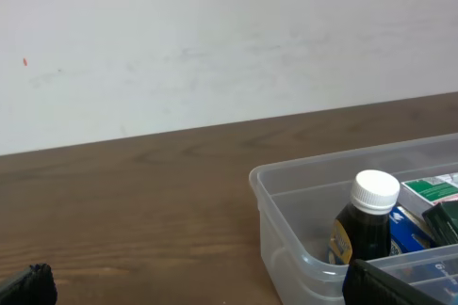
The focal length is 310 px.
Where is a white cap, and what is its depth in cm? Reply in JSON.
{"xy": [374, 192], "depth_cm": 21.1}
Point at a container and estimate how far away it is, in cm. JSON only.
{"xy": [301, 187], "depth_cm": 29.9}
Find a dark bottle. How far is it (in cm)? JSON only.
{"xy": [360, 239], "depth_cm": 22.8}
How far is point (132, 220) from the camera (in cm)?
38.9
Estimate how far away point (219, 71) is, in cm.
57.0
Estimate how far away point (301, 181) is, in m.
0.295
